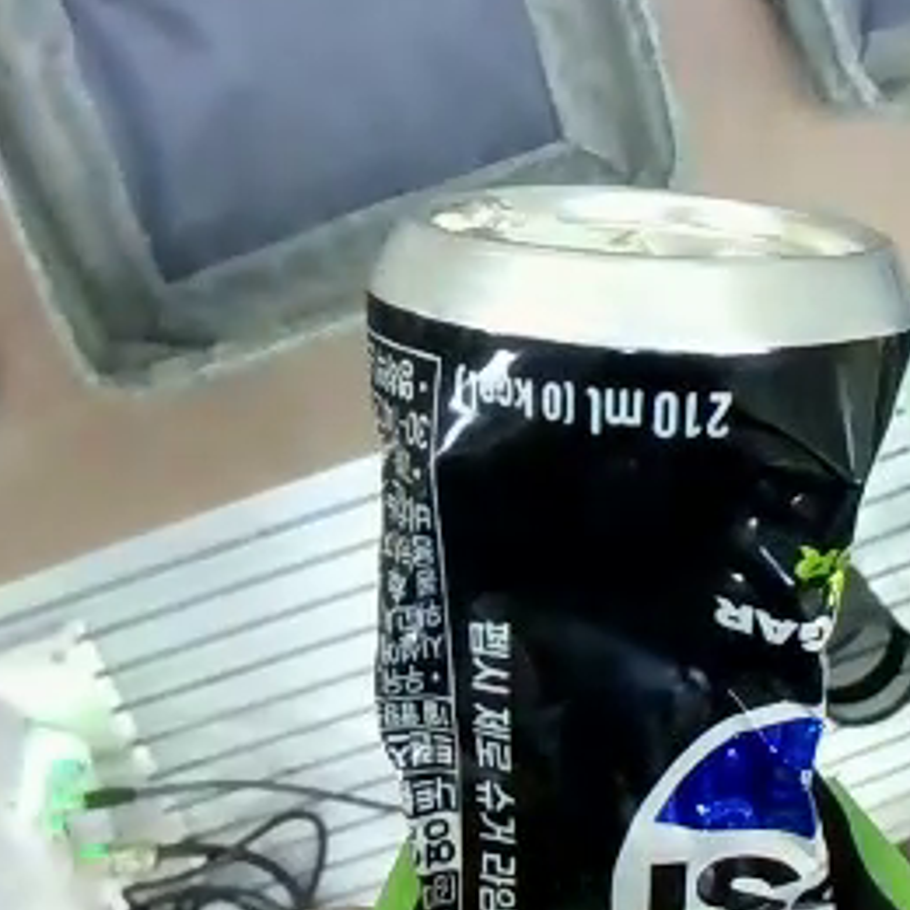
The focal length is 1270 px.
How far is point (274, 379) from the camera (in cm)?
62.5
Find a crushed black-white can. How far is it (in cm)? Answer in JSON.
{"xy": [628, 687], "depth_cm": 11.1}
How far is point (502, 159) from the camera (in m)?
0.598
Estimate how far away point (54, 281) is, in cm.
50.9
